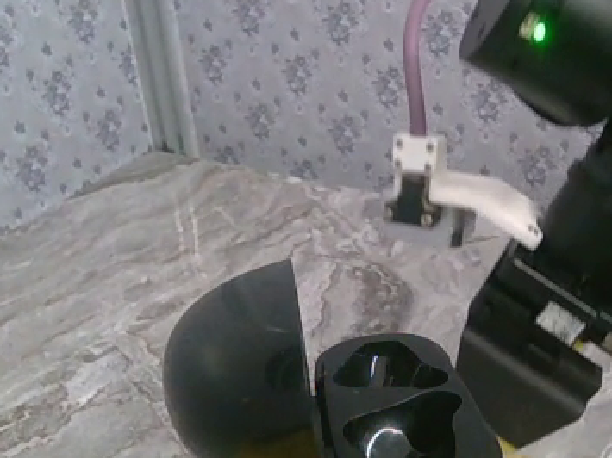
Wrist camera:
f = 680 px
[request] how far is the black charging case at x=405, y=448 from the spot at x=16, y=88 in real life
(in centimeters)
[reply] Straight line: 73.6 cm.
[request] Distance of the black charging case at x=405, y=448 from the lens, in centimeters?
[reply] Roughly 8.5 cm from the viewpoint.
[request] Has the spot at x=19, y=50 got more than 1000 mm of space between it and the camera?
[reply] no
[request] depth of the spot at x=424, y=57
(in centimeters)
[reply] Depth: 71.7 cm.
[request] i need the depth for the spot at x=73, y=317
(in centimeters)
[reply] Roughly 58.5 cm.
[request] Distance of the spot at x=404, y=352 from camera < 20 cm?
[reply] yes
